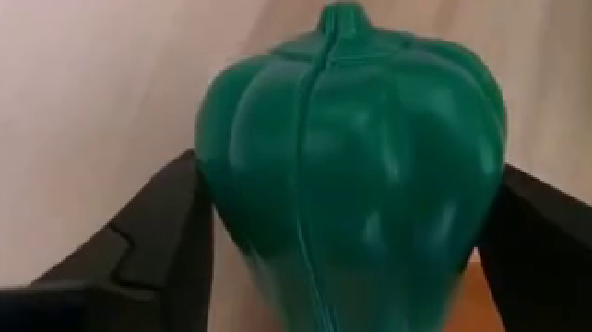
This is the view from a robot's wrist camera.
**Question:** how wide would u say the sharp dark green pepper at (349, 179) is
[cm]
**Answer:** 4.5 centimeters

